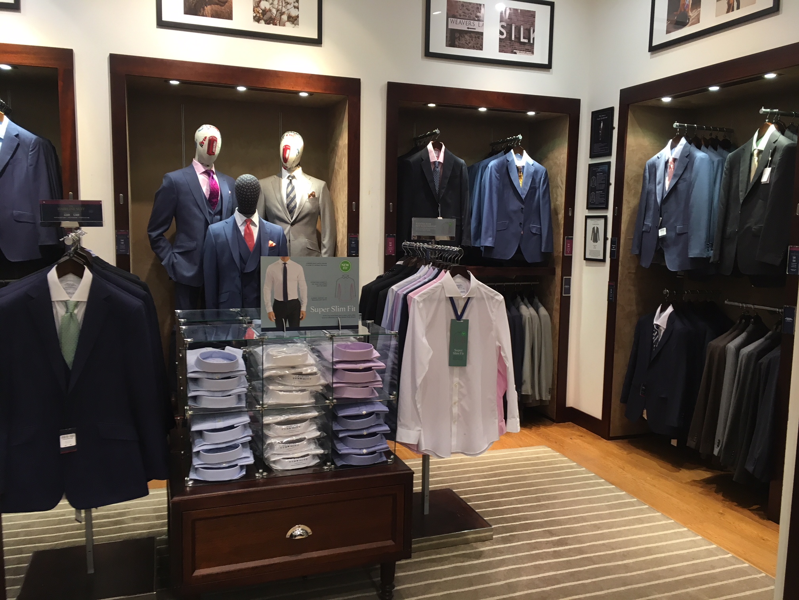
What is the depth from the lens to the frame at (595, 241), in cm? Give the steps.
Edge pixels: (596, 215), (595, 261)
Actual size parallel to the image plane ≈ 33.5 cm
Size in pixels = √((596 − 595)² + (261 − 215)²) = 46 px
Focal length ≈ 670 px
Distance = focal length × actual size / size in pixels = 670 × 33.5 / 46 = 487.9 cm
